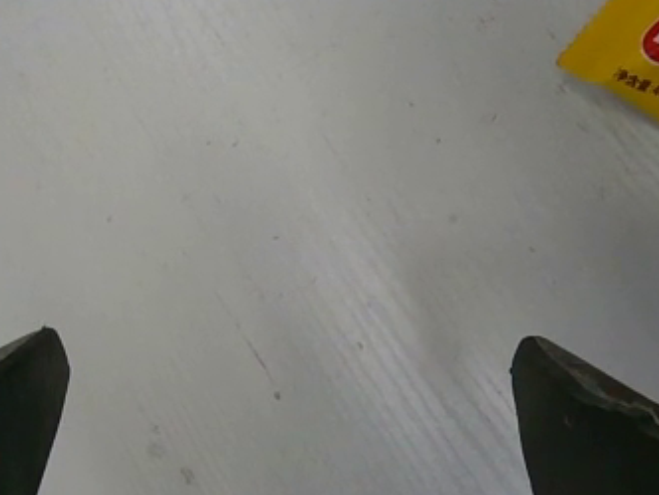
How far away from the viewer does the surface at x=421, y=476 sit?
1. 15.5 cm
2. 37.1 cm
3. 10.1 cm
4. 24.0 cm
4
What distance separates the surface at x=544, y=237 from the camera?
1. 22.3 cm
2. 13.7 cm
1
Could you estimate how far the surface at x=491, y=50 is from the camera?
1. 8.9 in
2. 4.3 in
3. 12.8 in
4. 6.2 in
1
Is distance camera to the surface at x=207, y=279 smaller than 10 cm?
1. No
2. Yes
1
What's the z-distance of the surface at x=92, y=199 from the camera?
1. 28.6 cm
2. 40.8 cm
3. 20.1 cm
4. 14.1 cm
1
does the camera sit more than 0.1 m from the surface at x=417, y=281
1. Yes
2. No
1
